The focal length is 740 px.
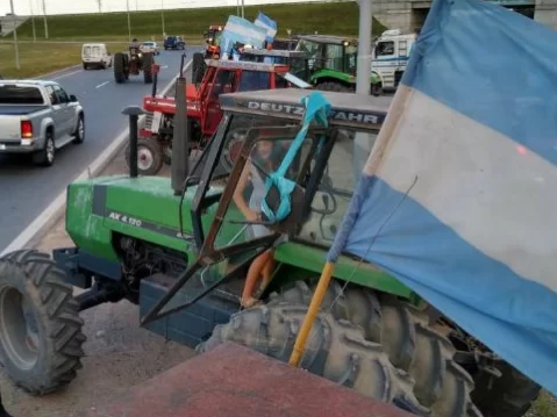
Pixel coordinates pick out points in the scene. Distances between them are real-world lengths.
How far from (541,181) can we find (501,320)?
518 millimetres

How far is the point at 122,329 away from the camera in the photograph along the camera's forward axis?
22.3ft

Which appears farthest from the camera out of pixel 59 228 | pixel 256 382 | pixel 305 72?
pixel 305 72

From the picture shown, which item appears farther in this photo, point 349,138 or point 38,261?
point 38,261

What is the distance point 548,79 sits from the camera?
2756mm

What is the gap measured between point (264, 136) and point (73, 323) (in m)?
2.43

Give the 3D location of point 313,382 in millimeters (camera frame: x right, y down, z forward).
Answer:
(123, 618, 2622)

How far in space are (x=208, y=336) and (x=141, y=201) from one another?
1208mm

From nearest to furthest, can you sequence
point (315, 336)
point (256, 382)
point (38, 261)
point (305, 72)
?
point (256, 382) → point (315, 336) → point (38, 261) → point (305, 72)

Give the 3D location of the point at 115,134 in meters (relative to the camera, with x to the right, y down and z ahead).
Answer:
(-4.46, -2.04, 19.95)

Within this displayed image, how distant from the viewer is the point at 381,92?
29546 mm

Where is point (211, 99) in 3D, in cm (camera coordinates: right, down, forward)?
(-139, -226, 1515)

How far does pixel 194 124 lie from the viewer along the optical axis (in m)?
15.6

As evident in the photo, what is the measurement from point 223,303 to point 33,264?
61.3 inches

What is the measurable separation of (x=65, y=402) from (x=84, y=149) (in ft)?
42.3

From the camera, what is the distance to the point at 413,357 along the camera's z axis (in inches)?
148

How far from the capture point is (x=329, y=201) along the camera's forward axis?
13.5 ft

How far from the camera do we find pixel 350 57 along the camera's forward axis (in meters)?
26.3

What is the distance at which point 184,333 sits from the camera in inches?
203

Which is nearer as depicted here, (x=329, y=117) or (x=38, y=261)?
(x=329, y=117)

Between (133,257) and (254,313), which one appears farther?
(133,257)

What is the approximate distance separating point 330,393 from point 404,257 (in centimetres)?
64

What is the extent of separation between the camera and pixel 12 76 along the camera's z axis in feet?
128
